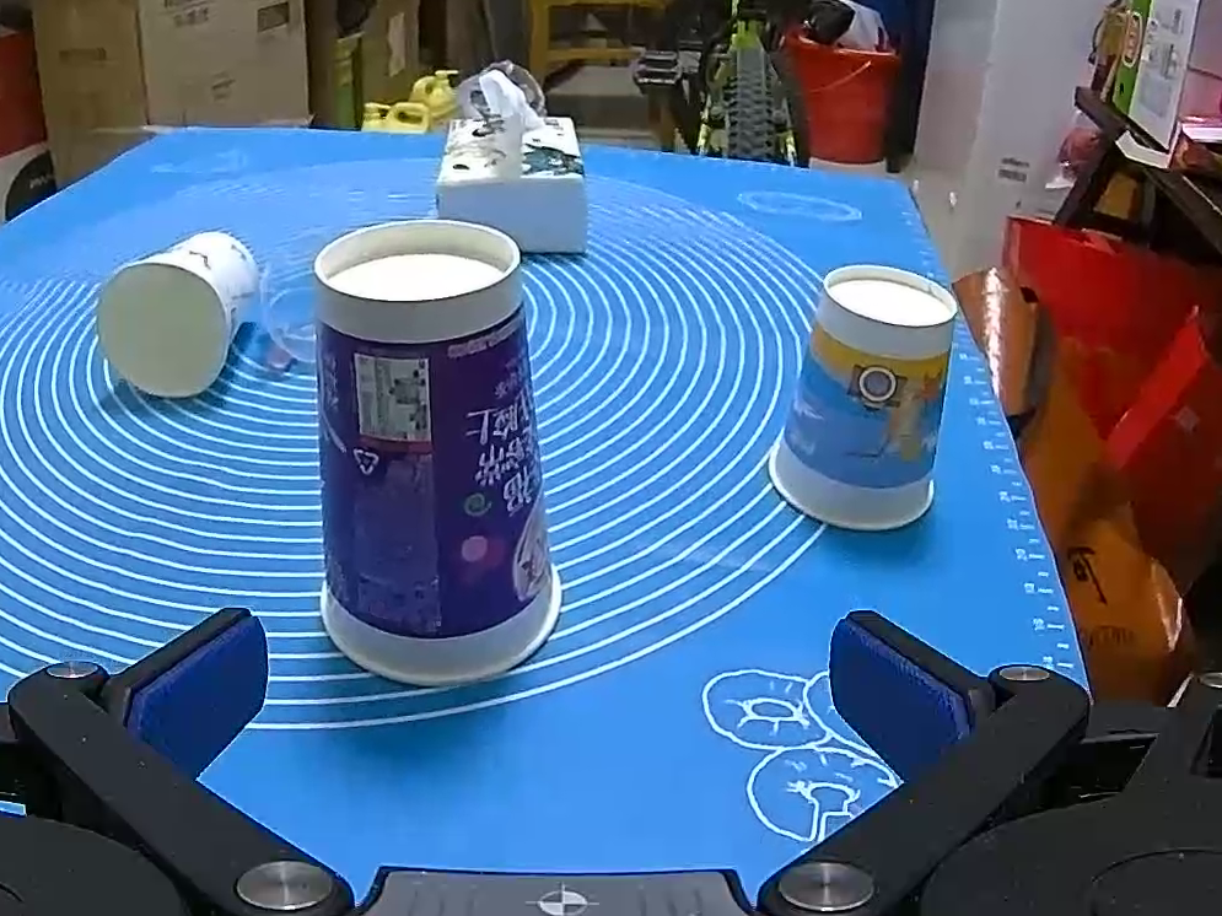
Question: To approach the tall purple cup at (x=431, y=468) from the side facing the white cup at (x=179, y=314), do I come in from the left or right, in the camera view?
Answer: Left

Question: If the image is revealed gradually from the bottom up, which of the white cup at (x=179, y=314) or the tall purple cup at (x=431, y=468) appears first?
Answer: The tall purple cup

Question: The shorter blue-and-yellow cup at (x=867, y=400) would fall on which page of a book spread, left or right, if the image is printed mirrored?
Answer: Left

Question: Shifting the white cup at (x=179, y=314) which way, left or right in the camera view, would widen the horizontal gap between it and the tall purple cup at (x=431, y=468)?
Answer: Left

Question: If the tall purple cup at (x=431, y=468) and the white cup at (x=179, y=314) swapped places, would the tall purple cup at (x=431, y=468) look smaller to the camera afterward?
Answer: Yes

